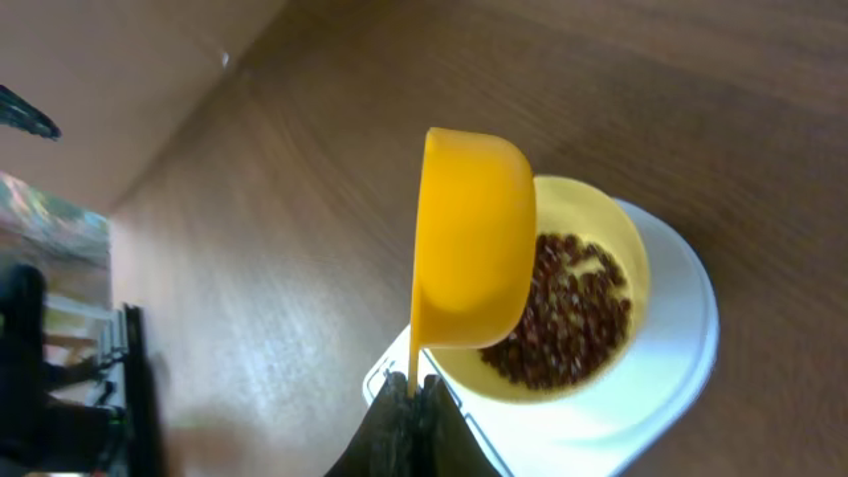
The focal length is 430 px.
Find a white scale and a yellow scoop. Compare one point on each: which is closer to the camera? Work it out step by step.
White scale: pixel (581, 435), depth: about 21.8 cm
Yellow scoop: pixel (475, 233), depth: about 10.6 cm
Depths: 10.6 < 21.8
Closer to the camera: yellow scoop
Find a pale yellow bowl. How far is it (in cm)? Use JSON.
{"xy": [578, 211], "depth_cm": 23.6}
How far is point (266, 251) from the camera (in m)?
0.49
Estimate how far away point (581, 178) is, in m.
0.32
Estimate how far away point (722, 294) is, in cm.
24.0
